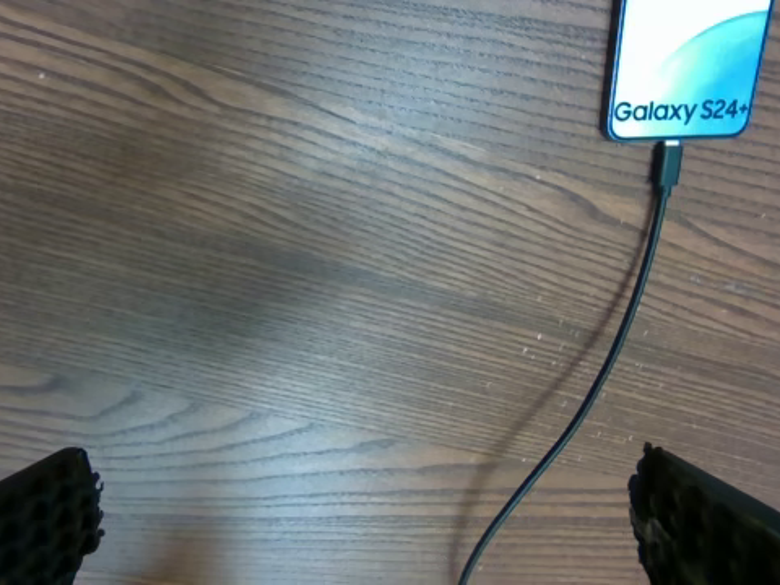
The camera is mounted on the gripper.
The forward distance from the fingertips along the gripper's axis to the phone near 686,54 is 0.20 m.
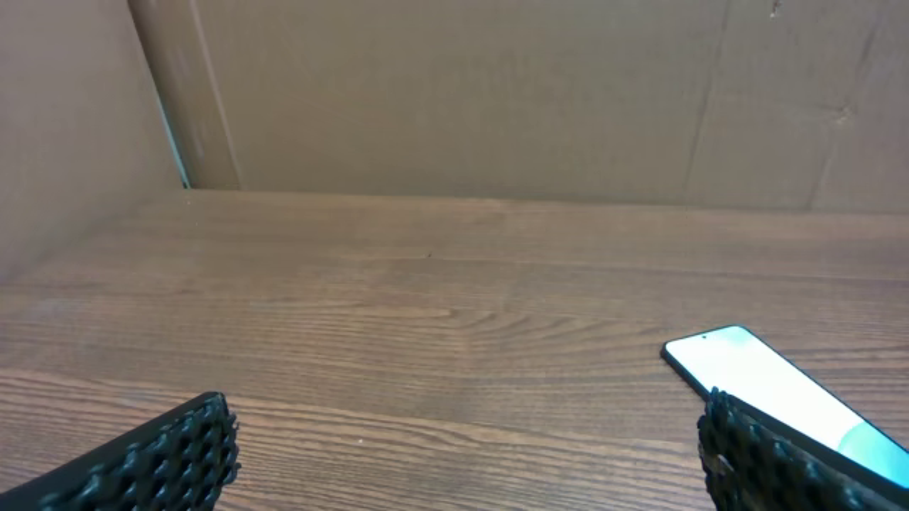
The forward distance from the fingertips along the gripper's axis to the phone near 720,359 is 0.19 m.
